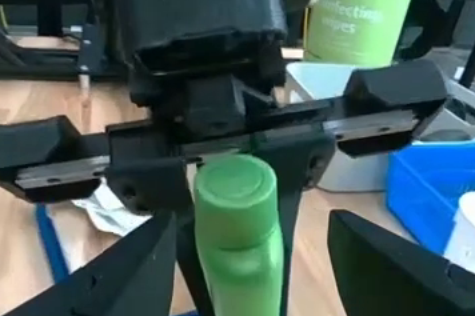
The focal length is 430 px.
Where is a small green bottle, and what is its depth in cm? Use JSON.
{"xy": [238, 224], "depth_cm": 10.5}
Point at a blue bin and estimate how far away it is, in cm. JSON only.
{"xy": [436, 172], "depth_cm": 40.1}
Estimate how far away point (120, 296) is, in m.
0.06
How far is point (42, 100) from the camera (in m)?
0.51
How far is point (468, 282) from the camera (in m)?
0.07
